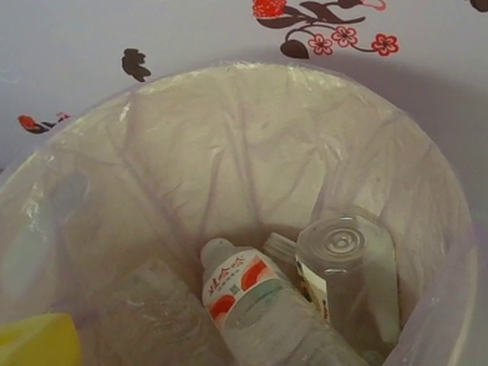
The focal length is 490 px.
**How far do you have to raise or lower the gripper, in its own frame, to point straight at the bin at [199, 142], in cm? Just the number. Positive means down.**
8.3

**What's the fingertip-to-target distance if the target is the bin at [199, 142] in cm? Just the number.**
29.0

